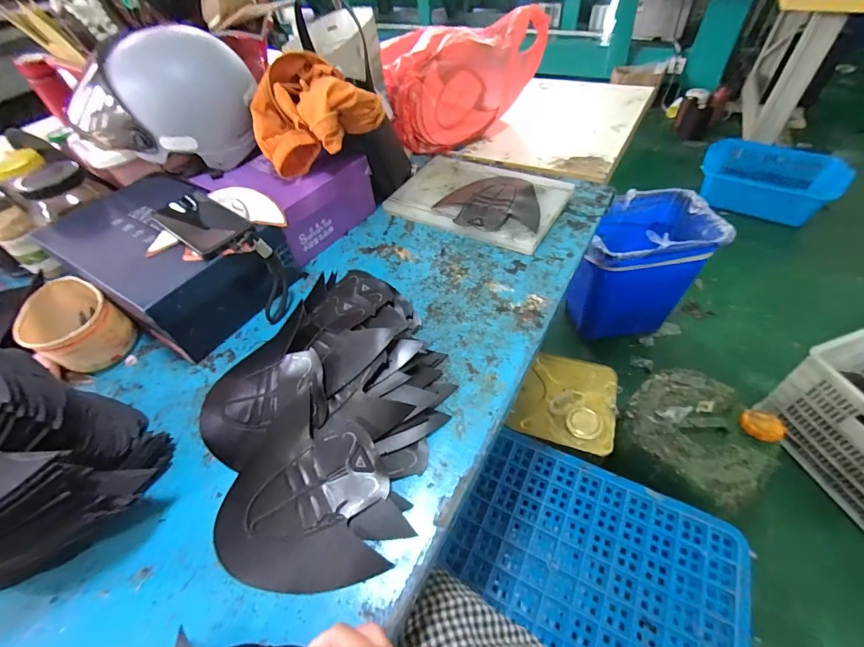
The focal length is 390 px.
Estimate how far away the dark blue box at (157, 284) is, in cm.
60.9
